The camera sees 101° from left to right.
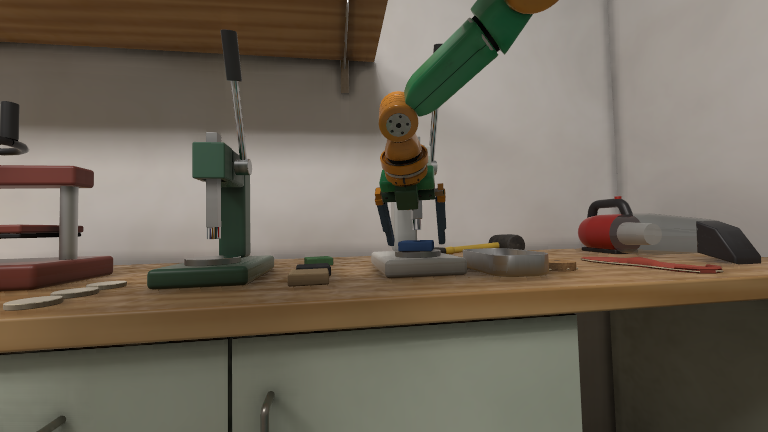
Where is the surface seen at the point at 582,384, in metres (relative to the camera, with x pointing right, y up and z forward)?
(0.663, -0.563, 1.061)

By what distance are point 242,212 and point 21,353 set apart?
0.34 metres

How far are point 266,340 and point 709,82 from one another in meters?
1.20

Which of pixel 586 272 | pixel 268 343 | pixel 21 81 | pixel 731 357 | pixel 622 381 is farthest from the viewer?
pixel 622 381

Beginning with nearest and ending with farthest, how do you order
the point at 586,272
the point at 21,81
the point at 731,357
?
the point at 586,272 → the point at 731,357 → the point at 21,81

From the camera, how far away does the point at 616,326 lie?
104.8 cm

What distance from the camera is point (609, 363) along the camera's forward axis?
1079mm

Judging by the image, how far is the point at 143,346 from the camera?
0.35 metres

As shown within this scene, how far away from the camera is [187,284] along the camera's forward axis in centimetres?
46.6

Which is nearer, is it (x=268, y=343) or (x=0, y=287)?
(x=268, y=343)

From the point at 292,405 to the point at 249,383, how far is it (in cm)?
5.7

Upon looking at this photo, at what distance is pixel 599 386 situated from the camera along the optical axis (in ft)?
3.51

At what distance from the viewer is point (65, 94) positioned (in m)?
0.87

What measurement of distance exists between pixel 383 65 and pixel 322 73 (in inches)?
7.65

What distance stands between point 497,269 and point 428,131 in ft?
2.06

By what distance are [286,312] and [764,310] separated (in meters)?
0.99

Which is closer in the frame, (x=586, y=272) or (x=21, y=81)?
(x=586, y=272)

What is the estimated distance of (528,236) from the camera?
1.06m

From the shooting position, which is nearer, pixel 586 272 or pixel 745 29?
pixel 586 272

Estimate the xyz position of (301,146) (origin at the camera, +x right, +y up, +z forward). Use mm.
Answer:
(-249, 210, 961)

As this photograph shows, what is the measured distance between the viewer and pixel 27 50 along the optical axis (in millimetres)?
864

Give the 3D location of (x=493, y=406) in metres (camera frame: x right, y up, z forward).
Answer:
(0.142, -0.246, 0.411)

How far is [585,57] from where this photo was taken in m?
1.12
